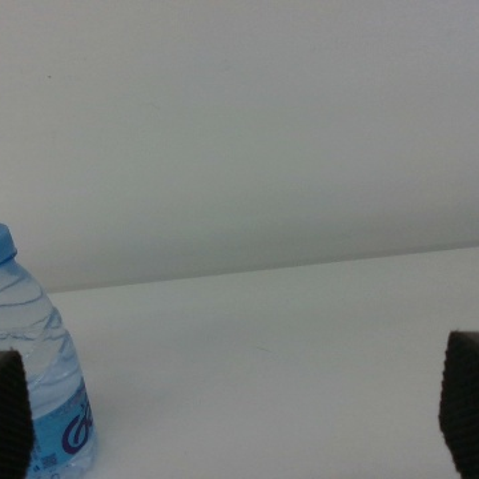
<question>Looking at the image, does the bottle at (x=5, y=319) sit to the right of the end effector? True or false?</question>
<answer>False.</answer>
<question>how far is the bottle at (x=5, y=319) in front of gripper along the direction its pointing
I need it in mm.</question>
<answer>~188 mm.</answer>
